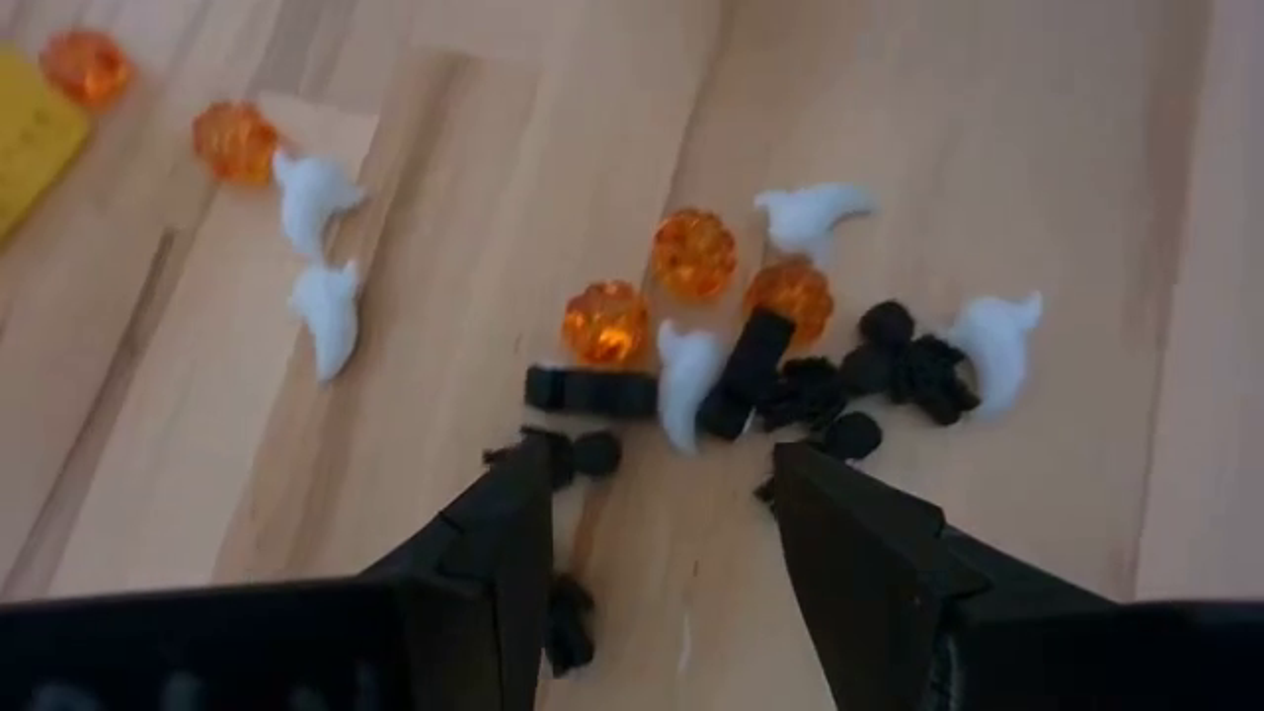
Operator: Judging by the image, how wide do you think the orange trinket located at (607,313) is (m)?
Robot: Just about 0.022 m.
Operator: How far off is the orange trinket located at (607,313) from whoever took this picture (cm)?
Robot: I'd say 16.6 cm.
